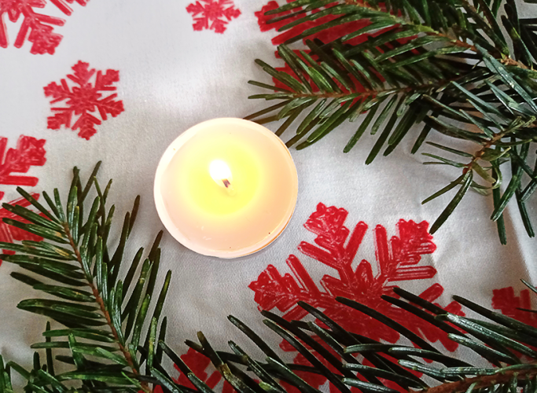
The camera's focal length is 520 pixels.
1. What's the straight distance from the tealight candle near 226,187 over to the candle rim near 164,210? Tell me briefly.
It's about 18 millimeters.
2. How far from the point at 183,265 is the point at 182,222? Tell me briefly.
approx 13 millimeters
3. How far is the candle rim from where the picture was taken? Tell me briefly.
139 millimeters or so.
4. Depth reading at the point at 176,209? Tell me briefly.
Around 141 millimeters.
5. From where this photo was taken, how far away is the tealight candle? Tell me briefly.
About 140 millimeters from the camera.
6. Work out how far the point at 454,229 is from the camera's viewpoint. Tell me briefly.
Maybe 145 millimeters.
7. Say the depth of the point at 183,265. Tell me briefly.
That's 146 millimeters.
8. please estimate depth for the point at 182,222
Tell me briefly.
It's roughly 140 millimeters from the lens.
